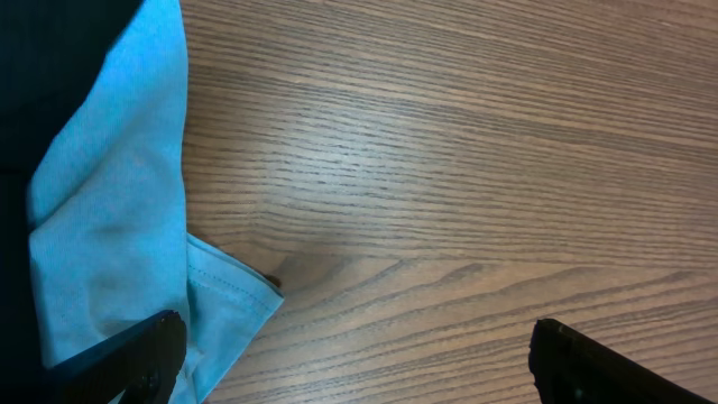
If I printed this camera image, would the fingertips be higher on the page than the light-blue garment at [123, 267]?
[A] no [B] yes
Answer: [A]
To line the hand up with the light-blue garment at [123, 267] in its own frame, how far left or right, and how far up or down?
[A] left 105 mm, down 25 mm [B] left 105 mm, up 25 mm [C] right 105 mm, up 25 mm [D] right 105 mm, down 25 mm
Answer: [A]
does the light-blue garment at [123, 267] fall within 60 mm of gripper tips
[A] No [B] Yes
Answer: [A]
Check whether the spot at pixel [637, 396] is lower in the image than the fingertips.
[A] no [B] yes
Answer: [B]
